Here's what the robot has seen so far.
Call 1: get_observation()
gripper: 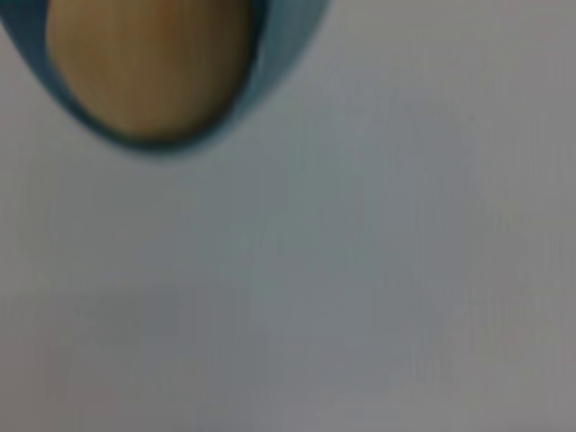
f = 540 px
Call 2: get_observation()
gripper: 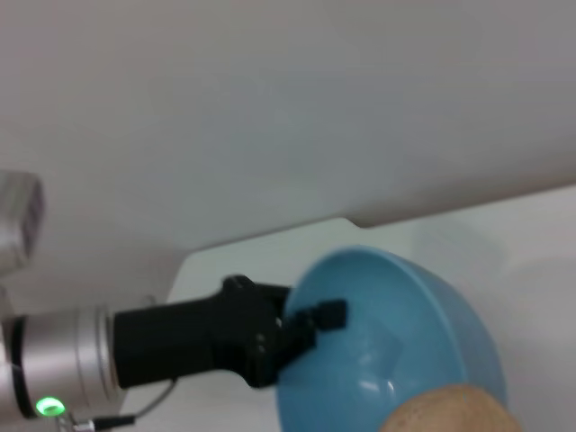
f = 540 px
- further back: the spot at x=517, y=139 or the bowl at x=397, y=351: spot at x=517, y=139
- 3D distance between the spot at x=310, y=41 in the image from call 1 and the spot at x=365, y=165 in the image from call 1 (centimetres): 10.3
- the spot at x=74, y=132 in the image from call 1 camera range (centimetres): 44.1
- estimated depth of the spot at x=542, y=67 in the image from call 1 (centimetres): 40.2
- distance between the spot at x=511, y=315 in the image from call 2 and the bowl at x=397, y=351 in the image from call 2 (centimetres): 10.3
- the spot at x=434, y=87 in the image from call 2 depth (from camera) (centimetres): 39.4
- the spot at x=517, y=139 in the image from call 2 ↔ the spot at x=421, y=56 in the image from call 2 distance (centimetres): 10.8
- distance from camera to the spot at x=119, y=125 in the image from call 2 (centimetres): 55.6
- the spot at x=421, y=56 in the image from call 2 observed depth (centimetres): 37.3
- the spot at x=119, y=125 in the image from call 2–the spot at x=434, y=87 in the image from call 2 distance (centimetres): 32.2
